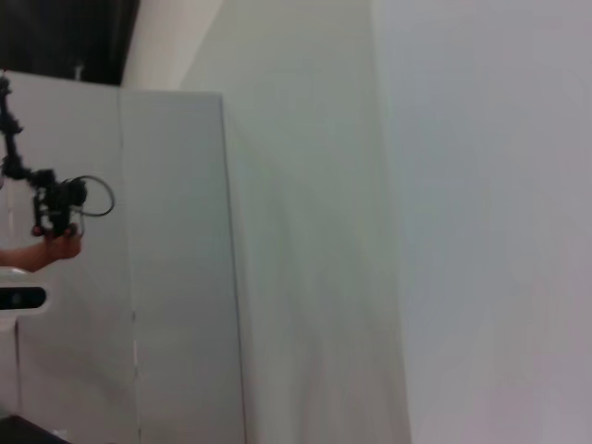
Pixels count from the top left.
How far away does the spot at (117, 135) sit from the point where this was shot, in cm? 183.5 cm.
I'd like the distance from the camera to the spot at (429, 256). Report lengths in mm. 770 mm.
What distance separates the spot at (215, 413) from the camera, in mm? 1823 mm.
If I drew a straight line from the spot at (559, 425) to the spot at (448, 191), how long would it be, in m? 0.300 m.
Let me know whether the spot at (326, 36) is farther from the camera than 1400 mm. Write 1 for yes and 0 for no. 0
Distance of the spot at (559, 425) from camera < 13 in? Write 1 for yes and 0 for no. 0
